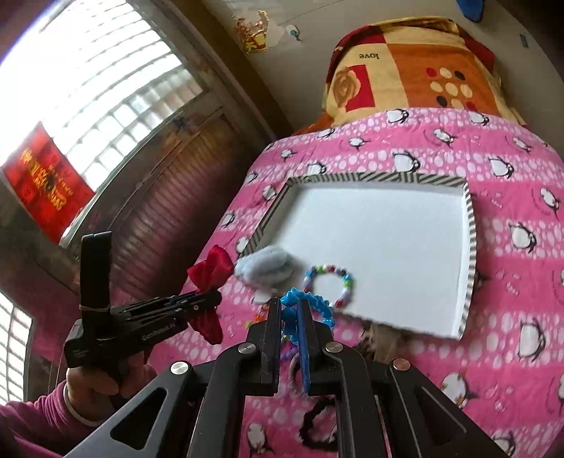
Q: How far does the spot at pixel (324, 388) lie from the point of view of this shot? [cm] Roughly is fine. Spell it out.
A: six centimetres
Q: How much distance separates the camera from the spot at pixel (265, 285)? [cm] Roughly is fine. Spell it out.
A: thirty centimetres
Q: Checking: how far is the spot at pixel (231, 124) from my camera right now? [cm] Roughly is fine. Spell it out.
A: sixty-five centimetres
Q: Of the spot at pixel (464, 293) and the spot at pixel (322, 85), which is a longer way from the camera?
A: the spot at pixel (322, 85)
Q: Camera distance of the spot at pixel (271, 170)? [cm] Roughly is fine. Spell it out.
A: fifty-one centimetres
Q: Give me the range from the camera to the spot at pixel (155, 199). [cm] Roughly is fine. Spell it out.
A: forty-nine centimetres
